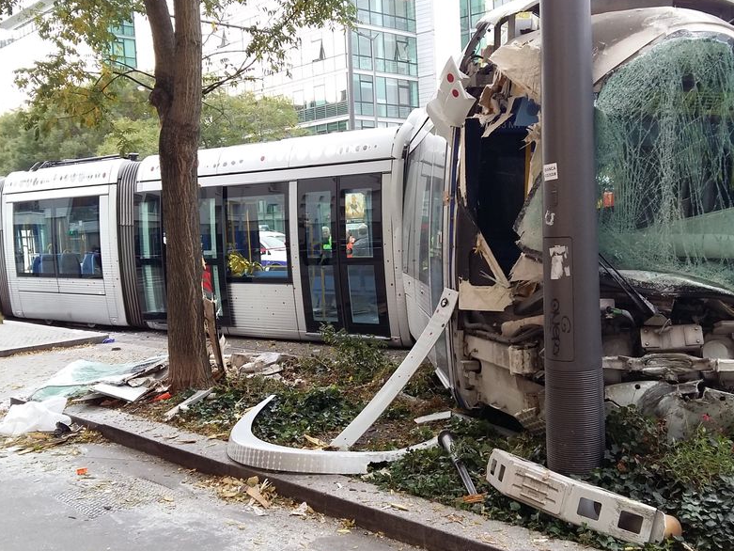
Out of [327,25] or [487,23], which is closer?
[487,23]

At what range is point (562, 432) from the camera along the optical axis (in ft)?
12.9

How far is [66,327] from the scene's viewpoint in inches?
601

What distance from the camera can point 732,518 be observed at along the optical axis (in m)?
3.47

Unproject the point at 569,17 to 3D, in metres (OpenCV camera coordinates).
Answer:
(1.08, -1.38, 3.85)

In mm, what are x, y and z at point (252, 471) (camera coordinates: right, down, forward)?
(-811, 1387, 5151)

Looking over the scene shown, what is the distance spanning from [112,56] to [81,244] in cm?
533

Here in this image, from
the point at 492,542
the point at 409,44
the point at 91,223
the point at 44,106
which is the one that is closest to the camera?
the point at 492,542

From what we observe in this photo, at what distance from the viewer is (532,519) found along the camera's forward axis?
150 inches

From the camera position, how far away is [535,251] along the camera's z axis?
4544mm

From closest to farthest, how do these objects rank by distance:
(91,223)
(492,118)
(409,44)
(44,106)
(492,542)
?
1. (492,542)
2. (492,118)
3. (44,106)
4. (91,223)
5. (409,44)

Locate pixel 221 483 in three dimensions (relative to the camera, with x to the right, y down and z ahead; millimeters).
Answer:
(-1053, 1506, 5271)

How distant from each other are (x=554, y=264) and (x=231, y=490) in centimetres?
276

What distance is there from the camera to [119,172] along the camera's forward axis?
13.3m

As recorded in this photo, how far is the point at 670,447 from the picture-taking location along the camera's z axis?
396 cm

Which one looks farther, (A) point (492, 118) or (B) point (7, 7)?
(B) point (7, 7)

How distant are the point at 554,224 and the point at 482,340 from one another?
1516mm

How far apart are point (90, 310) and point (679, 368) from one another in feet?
40.0

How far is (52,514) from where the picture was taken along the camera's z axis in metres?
4.90

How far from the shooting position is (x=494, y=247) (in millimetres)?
5792

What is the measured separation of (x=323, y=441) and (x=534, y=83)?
304 cm

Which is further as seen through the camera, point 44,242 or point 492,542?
point 44,242

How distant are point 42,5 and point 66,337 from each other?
17.7 ft
